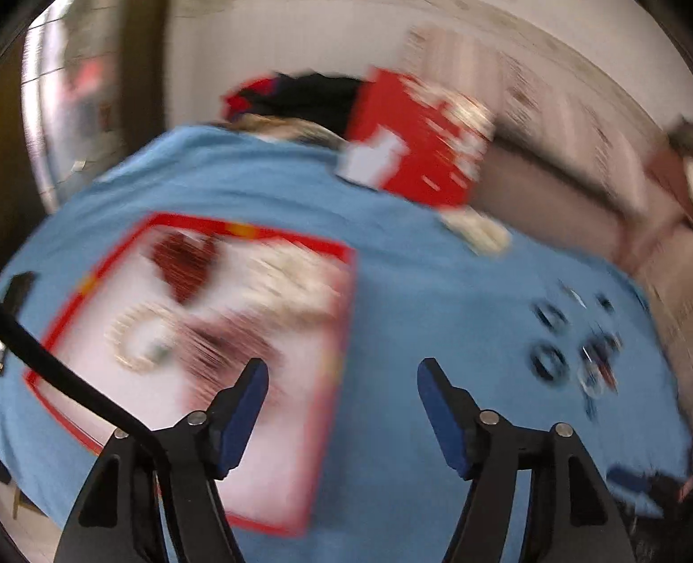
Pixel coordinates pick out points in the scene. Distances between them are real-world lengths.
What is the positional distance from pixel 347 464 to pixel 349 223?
0.30 m

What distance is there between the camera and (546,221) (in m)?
0.53

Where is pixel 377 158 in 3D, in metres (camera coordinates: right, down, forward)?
(0.056, -0.224, 0.463)

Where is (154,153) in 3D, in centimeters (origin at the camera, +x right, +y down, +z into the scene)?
(-43.4, -29.5, 45.9)

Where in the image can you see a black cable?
[56,372]

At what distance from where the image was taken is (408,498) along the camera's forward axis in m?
0.15

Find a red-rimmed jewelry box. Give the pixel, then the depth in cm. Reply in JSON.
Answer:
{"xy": [167, 398], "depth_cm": 16.5}

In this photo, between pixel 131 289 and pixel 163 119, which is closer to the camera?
pixel 131 289

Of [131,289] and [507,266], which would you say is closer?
[131,289]

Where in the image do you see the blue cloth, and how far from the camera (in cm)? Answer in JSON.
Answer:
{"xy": [413, 277], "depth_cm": 32.3}

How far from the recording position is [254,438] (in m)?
0.16

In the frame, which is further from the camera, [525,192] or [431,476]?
[525,192]

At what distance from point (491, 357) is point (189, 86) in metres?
1.28

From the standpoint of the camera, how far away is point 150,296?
0.736 feet

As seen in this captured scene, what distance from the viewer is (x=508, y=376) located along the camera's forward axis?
0.24 metres

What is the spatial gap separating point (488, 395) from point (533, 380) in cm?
7.8

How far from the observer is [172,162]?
17.32 inches

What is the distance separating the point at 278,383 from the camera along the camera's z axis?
0.648 ft

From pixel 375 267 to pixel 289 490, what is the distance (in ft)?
0.82

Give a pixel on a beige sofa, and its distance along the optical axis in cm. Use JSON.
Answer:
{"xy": [569, 197], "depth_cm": 48.7}

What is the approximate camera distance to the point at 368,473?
16.1cm
